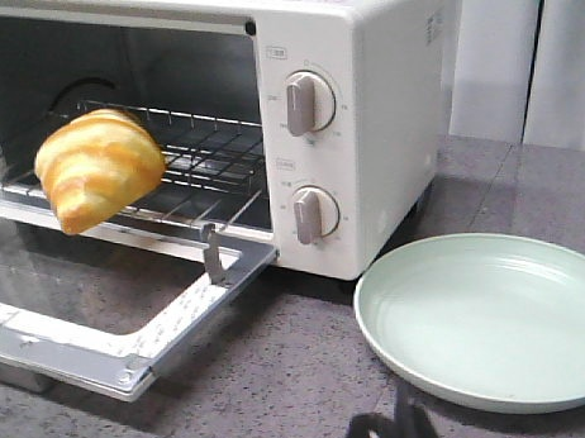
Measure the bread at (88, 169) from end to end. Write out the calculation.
True size ≈ 7.9 cm
Edge pixels: (47, 195), (149, 133)
Size in the image = √((149 − 47)² + (195 − 133)²) = 119 px
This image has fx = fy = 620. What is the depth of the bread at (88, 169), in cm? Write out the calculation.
Depth = focal length × true size / size in the image = 620 × 7.9 / 119 = 41.2 cm
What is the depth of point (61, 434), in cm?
35.1
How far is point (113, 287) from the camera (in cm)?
47.6
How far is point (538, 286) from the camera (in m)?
0.475
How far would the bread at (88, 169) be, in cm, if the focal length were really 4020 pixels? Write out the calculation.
Depth = focal length × true size / size in the image = 4020 × 7.9 / 119 = 266.9 cm
